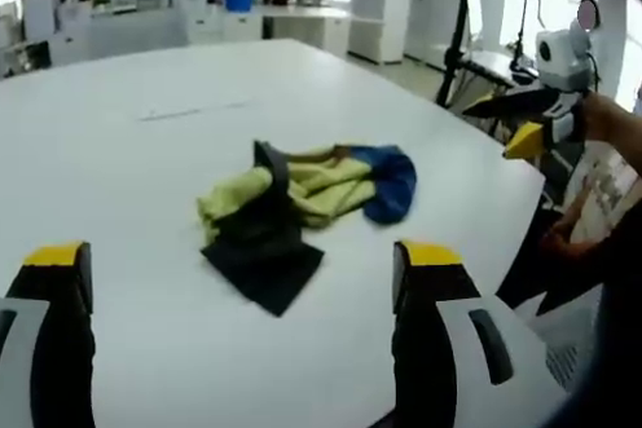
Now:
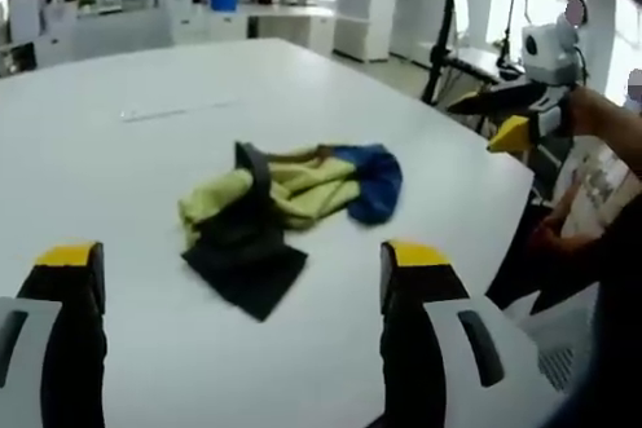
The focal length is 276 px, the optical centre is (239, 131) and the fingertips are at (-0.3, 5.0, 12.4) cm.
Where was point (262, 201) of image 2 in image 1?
[281, 199]
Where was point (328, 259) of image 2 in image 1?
[343, 257]
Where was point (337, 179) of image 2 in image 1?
[353, 179]
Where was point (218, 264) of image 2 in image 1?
[237, 260]
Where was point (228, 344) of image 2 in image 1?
[243, 341]
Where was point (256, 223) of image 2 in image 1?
[274, 221]
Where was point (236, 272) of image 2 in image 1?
[254, 268]
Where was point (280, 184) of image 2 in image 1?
[297, 183]
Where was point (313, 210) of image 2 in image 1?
[330, 208]
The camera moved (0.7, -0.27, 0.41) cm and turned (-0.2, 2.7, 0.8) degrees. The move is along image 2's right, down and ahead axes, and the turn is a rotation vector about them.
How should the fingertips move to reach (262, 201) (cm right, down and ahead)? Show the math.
Match in image 1: (281, 199)
Lens distortion: small
With the camera's turn undone = (281, 199) rotated by (0.2, -2.7, -0.8) degrees = (269, 197)
Parallax in x = 269 − 262 = 7 px, too small to triangulate
Depth ≈ 28.6 cm
Right of the camera ≈ 2.5 cm
Down from the camera ≈ 7.5 cm
Offset = (right, down, depth) − fingertips = (2.5, 7.5, 28.6) − (-0.3, 5.0, 12.4) = (2.8, 2.5, 16.2) cm
If I closed now, would that point be between the fingertips? no
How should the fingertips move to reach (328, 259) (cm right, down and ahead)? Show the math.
Match in image 1: (343, 257)
Lens distortion: too large to triangulate
Depth ≈ 26.0 cm
Right of the camera ≈ 9.4 cm
Down from the camera ≈ 13.6 cm
Offset = (right, down, depth) − fingertips = (9.4, 13.6, 26.0) − (-0.3, 5.0, 12.4) = (9.7, 8.6, 13.6) cm
If I closed now, would that point be between the fingertips? no
